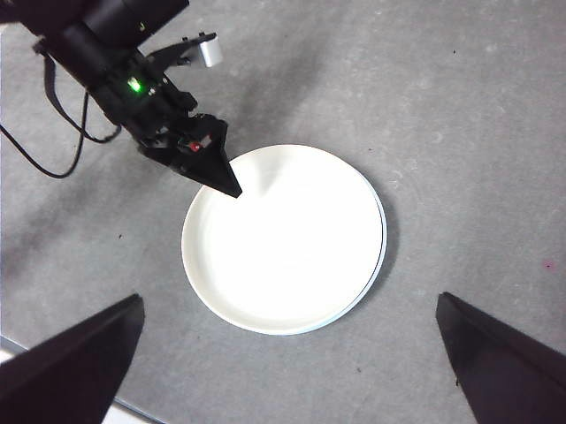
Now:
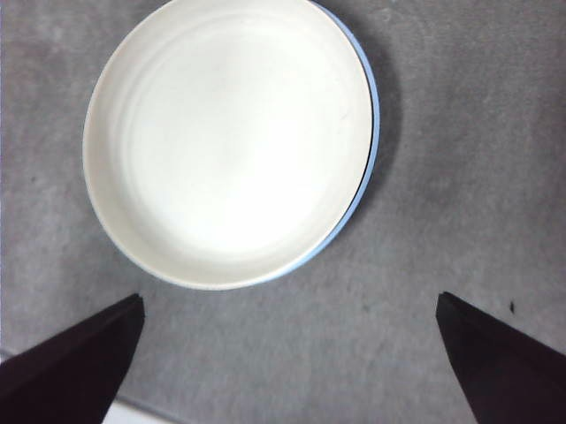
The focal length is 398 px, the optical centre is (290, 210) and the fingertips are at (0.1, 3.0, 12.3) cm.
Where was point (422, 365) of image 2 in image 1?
[393, 416]
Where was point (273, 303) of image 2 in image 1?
[291, 357]
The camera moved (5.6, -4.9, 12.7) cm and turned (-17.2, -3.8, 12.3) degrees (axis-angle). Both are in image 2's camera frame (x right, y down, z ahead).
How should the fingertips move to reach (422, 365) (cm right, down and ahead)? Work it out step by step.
Match in image 1: (393, 416)
Lens distortion: small
Corrected for the turn = (393, 416) rotated by (17.2, 3.8, -12.3) degrees = (437, 258)
Parallax in y = 258 - 365 = -107 px
Pixels from centre = 258 - 210 = 48 px
Depth = (focal length · move down - pixels from centre · move ahead) / parallax = (398 · (-4.9) - 48 · 12.7) / (-107) = (-1950.2 - 609.6) / (-107) = -2559.8 / (-107) = 23.9 cm
Right of the camera = (x - centre x) · depth / focal length = (422 - 290) · 23.9 / 398 = 7.9 cm
Down from the camera = (y - centre y) · depth / focal length = (365 - 210) · 23.9 / 398 = 9.3 cm
From the fingertips = (right, down, depth) - fingertips = (7.9, 9.3, 23.9) - (0.1, 3.0, 12.3) = (7.8, 6.3, 11.6) cm
Is that point where the fingertips would close? no
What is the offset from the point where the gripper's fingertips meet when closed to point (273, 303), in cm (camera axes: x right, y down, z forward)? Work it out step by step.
Match in image 1: (291, 357)
Lens distortion: small
Corrected for the turn = (291, 357) rotated by (17.2, 3.8, -12.3) degrees = (334, 226)
Parallax in y = 226 - 303 = -77 px
Pixels from centre = 226 - 210 = 16 px
Depth = (focal length · move down - pixels from centre · move ahead) / parallax = (398 · (-4.9) - 16 · 12.7) / (-77) = (-1950.2 - 203.2) / (-77) = -2153.4 / (-77) = 28.0 cm
Right of the camera = (x - centre x) · depth / focal length = (273 - 290) · 28.0 / 398 = -1.2 cm
Down from the camera = (y - centre y) · depth / focal length = (303 - 210) · 28.0 / 398 = 6.5 cm
From the fingertips = (right, down, depth) - fingertips = (-1.2, 6.5, 28.0) - (0.1, 3.0, 12.3) = (-1.3, 3.5, 15.7) cm
Is that point where the fingertips would close? no
